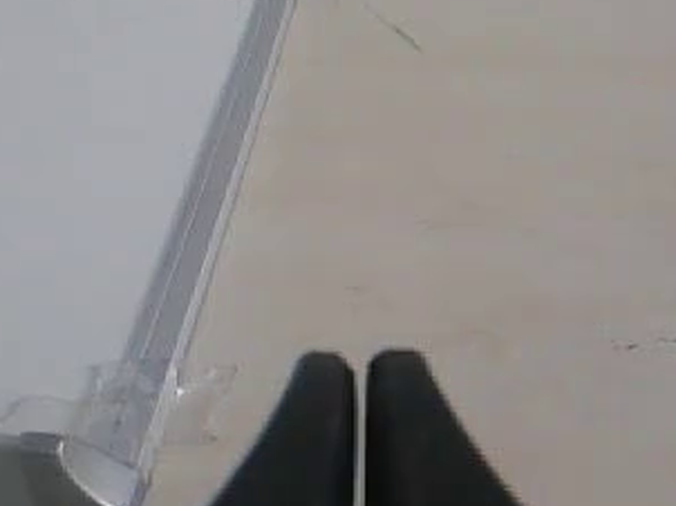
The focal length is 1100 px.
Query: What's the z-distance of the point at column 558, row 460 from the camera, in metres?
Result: 0.315 m
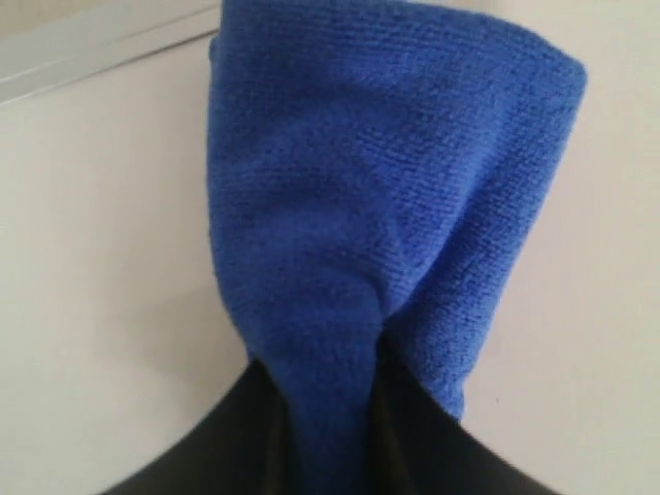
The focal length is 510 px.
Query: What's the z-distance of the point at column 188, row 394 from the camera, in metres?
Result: 0.132 m
